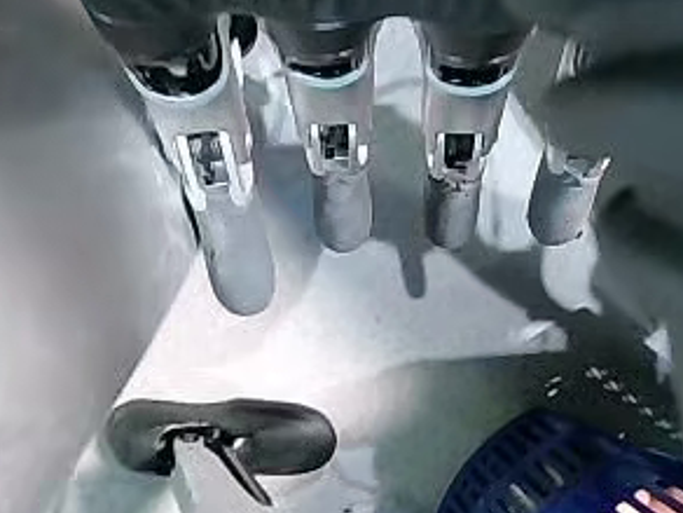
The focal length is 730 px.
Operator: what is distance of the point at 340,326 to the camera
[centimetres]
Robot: 68.2 centimetres.
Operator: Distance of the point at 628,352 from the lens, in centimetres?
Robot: 72.5 centimetres.
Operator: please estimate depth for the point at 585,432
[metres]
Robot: 0.595 metres.
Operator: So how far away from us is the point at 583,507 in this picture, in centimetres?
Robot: 51.6 centimetres.
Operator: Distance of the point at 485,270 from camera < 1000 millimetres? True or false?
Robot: True.
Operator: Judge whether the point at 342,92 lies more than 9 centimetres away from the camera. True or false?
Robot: True.
